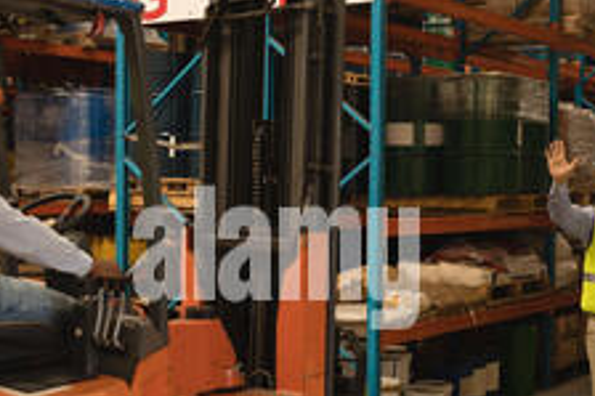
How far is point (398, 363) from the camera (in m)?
7.73
